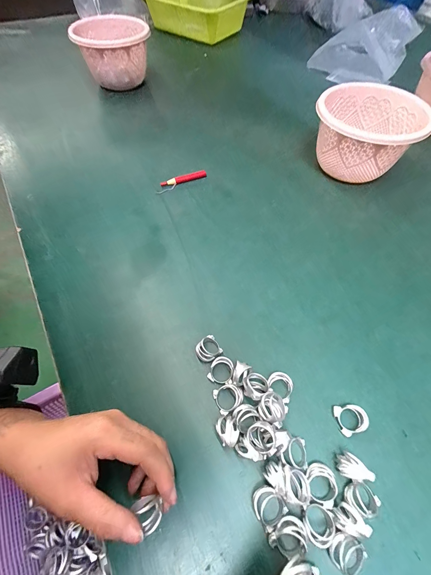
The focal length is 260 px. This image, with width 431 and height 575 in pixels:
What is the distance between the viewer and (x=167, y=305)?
0.976 ft

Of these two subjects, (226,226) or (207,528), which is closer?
(207,528)

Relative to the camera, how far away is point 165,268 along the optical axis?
1.065ft

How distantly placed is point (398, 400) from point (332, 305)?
0.108 m

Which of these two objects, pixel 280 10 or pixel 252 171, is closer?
pixel 252 171

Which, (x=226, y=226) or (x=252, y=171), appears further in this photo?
(x=252, y=171)

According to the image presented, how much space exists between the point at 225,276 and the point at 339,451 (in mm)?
203

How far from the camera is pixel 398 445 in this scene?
0.728 ft

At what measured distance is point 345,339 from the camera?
0.896ft

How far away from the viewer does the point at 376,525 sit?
0.639ft

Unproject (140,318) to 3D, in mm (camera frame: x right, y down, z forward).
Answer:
(-83, 35, 288)

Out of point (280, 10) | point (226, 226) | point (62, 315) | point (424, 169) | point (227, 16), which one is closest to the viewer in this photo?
point (62, 315)

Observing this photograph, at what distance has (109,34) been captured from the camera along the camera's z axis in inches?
21.88

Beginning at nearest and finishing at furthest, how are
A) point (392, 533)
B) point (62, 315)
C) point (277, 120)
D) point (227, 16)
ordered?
point (392, 533) → point (62, 315) → point (277, 120) → point (227, 16)

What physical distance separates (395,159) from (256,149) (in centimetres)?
21.6

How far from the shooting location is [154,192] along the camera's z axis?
0.397m

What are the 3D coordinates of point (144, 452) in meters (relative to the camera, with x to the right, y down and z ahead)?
(-0.047, 0.109, 0.172)

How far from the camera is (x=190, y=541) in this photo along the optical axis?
0.192 meters

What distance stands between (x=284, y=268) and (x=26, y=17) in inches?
37.90

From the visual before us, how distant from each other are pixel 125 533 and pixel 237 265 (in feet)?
0.850

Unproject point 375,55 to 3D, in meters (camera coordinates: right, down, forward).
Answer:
(0.380, -0.551, 0.616)

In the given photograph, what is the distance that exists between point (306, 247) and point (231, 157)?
0.221 metres

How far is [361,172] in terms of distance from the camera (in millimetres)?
379
